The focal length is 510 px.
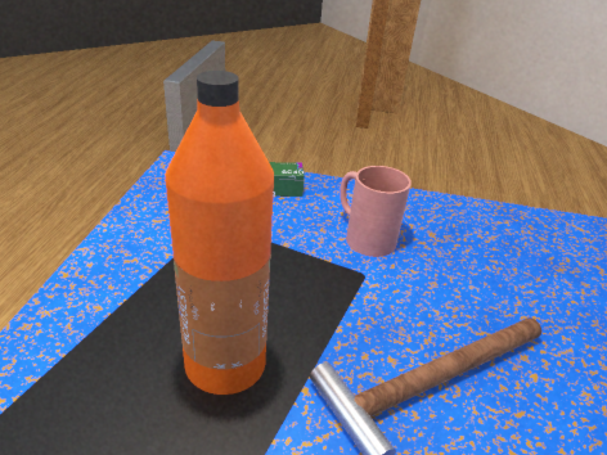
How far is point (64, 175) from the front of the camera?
2.10m

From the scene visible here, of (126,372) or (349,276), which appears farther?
(349,276)

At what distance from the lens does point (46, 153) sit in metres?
2.23

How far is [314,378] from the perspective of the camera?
51.7 cm

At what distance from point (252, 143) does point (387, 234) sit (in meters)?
0.35

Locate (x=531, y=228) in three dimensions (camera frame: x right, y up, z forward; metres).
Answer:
(0.356, -0.002, 0.813)

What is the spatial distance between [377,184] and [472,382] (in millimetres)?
304

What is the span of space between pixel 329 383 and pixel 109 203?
1660 mm

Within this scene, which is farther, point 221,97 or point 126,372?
point 126,372

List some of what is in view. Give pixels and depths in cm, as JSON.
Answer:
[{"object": "hammer", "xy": [409, 387], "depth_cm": 51.1}, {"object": "mug", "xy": [374, 208], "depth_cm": 67.7}, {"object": "bottle", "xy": [221, 240], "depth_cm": 39.9}]

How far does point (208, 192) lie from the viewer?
37.7cm

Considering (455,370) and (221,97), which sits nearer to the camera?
(221,97)

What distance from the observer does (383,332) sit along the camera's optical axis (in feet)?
1.98

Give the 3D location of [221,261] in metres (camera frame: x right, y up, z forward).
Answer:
(-0.067, -0.028, 0.410)

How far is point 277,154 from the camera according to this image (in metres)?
2.38

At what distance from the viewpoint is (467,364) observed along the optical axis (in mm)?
547

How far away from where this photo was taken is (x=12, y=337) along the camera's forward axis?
550mm

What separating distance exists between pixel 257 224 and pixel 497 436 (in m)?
0.32
